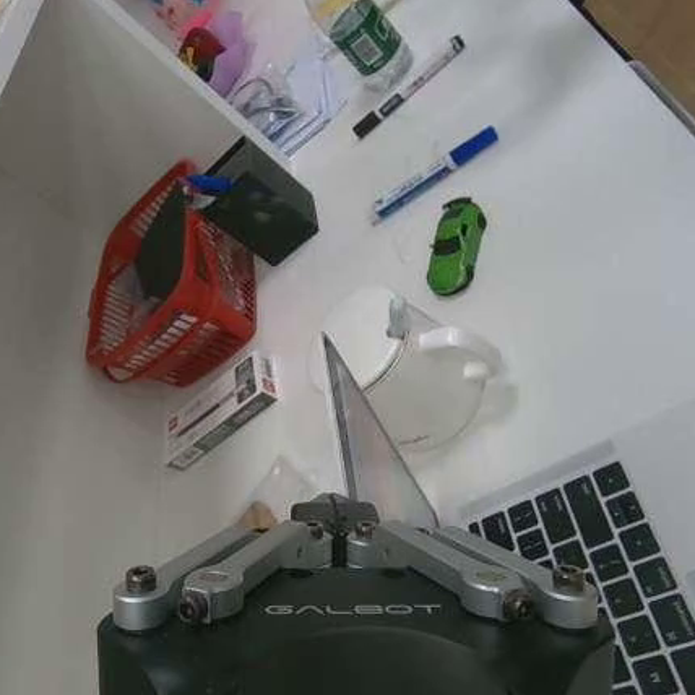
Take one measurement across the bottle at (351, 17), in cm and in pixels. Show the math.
Actual size ~ 5.7 cm
Edge pixels: (329, 36), (372, 2)
Apparent size = sqrt((372 - 329)**2 + (36 - 2)**2) = 55 px
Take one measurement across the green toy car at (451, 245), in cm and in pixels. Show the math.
Actual size ~ 3.5 cm
Edge pixels: (435, 241), (477, 252)
Apparent size = sqrt((477 - 435)**2 + (252 - 241)**2) = 43 px
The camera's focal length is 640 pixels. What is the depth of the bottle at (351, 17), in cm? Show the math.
Depth = focal length * actual size / apparent size = 640 * 5.7 / 55 = 66.3 cm
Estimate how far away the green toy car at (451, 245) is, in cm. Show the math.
Depth = focal length * actual size / apparent size = 640 * 3.5 / 43 = 52.1 cm
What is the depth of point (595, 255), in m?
0.44
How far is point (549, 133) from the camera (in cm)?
52.2
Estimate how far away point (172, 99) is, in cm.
71.6
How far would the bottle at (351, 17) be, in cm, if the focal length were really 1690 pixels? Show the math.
Depth = focal length * actual size / apparent size = 1690 * 5.7 / 55 = 175.1 cm
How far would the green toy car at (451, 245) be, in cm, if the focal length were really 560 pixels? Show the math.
Depth = focal length * actual size / apparent size = 560 * 3.5 / 43 = 45.6 cm
